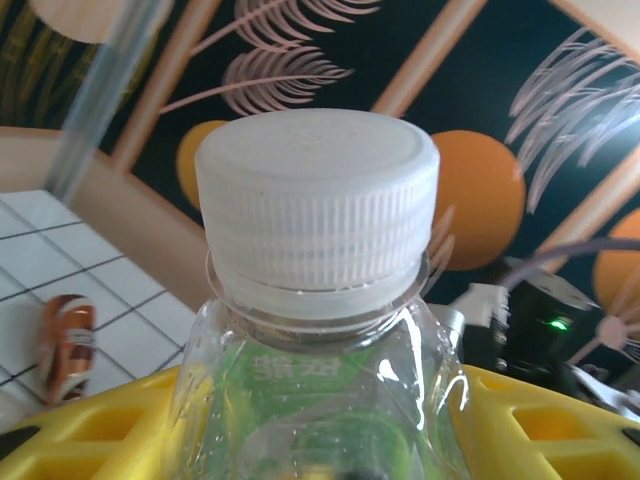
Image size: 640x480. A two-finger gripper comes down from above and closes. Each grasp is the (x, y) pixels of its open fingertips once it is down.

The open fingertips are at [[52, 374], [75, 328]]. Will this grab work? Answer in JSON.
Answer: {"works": false, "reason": "too_narrow"}

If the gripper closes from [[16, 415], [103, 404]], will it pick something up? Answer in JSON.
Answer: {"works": false, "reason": "slips"}

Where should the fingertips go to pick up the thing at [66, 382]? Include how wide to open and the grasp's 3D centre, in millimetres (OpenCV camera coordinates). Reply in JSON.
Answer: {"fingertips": [[26, 348], [98, 351]], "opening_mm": 74, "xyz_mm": [-294, 125, 454]}

